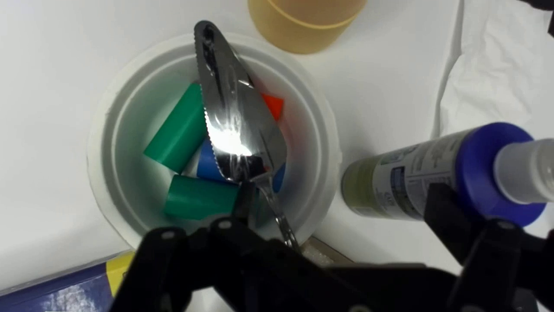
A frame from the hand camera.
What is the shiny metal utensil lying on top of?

It is lying across the bowl, on top of the colored pieces.

What depth does the camera see the white bowl at <101, 156> at? Answer in a sentence.

The estimated depth of the white bowl at <101, 156> from the camera is 18.3 centimetres.

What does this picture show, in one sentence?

It shows a robot gripper's view of a bowl of colored pieces with a metal server across it, beside a bottle on a white surface.

Could you tell me how far apart the shiny serrated metal server at <235, 125> and the purple-capped spray bottle at <398, 178> really are? Answer in a sentence.

The shiny serrated metal server at <235, 125> and the purple-capped spray bottle at <398, 178> sit about 10.7 centimetres from each other.

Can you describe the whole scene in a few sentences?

A pale bowl on a white surface holds green, blue and red or orange pieces, with a shiny serrated metal server lying across it. A bottle with a blue-purple top and a white cap is to the right, and a yellowish-tan round object is near the top. Dark gripper parts show along the bottom edge.

Range to the blue block at <210, 160>? Answer in a sentence.

The camera sees the blue block at <210, 160> at a depth of 21.2 centimetres.

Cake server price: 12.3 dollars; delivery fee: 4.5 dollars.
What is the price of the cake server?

The cake server costs 12.3 dollars.

Say whether the shiny serrated metal server at <235, 125> is located less than 15 centimetres from the camera that shot this. Reply YES or NO.

NO

